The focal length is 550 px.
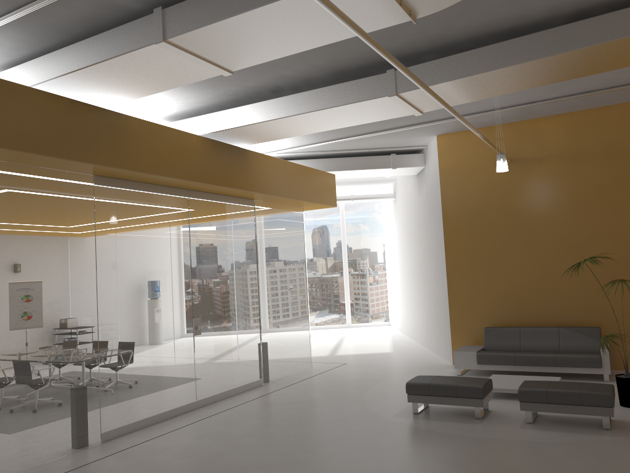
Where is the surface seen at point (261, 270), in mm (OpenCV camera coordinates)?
(-960, 605, 9841)

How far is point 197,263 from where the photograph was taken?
8375 millimetres

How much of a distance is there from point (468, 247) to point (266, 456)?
6.18m

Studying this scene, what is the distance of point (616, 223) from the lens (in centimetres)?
927

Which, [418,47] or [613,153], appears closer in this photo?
[418,47]

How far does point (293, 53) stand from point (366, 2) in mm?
1159

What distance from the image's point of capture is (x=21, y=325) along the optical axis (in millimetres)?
5862

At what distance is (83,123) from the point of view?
6.17 m

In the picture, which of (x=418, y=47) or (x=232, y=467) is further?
(x=418, y=47)

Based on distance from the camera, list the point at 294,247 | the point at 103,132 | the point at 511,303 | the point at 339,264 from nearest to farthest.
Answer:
the point at 103,132 → the point at 511,303 → the point at 294,247 → the point at 339,264

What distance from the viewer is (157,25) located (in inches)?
198

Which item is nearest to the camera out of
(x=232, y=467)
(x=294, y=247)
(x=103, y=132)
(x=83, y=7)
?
(x=83, y=7)

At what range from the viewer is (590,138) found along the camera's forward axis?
9.49 m

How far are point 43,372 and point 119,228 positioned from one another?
2.00m

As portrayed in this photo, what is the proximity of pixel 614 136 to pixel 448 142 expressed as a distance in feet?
9.41

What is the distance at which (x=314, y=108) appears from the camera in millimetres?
7177

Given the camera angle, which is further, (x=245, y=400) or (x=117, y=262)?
(x=245, y=400)

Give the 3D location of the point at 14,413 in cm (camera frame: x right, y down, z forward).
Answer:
(-315, 185, 572)

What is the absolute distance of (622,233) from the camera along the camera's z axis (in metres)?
9.22

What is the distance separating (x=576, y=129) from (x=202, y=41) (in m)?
7.25

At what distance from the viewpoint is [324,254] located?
18.7m

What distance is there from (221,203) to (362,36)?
5.16 metres

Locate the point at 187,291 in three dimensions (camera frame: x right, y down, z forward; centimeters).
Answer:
(-190, 82, 814)
